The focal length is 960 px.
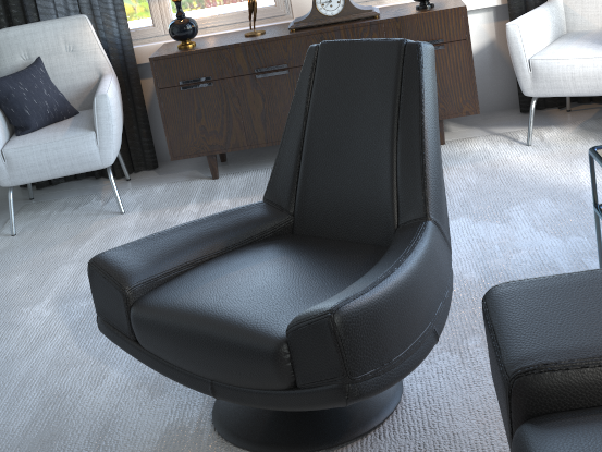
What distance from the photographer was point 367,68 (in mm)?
2426

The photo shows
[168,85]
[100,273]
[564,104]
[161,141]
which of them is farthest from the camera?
[161,141]

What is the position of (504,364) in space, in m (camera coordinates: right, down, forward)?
(0.35, 0.23, 1.67)

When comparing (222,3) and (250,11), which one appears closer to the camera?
(250,11)

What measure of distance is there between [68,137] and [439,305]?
92.2 inches

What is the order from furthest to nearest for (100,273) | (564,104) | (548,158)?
(564,104)
(548,158)
(100,273)

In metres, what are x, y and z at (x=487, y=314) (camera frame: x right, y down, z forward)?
(0.35, 0.16, 1.82)

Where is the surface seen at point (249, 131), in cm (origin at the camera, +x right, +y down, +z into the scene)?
(-23, -42, 429)

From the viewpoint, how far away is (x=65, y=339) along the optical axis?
3.04 m

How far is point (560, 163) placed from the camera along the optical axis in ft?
12.4

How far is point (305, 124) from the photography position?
2552mm

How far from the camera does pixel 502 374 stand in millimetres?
1668

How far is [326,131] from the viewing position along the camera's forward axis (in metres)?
2.50

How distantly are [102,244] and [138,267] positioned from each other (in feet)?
4.97

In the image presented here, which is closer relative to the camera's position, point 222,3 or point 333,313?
point 333,313

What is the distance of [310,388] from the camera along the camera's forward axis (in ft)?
6.44

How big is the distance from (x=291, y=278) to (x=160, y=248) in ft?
1.27

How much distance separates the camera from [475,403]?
7.53 ft

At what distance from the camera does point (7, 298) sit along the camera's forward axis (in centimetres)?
344

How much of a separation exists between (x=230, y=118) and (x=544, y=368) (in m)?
2.83

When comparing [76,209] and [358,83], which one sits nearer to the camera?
[358,83]

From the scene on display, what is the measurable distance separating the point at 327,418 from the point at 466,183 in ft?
5.65

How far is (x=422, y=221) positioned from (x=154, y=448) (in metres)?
0.84
